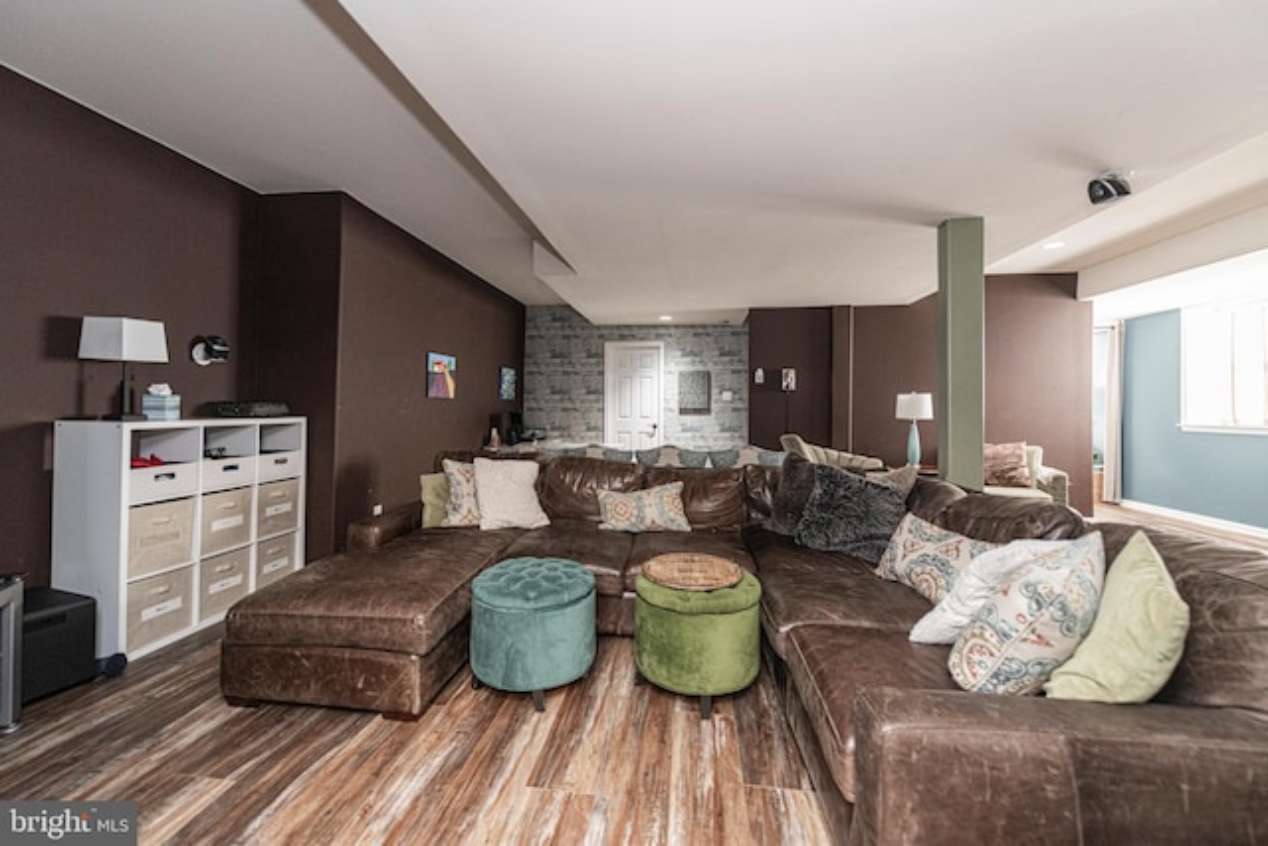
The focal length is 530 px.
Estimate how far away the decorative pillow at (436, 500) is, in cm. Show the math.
Endpoints: (433, 472), (436, 528)
True size ≈ 34.6 cm
Size in pixels = √((436 - 433)² + (528 - 472)²) = 56 px
Distance from the camera = focal length · true size / size in pixels = 530 · 34.6 / 56 = 327.5 cm
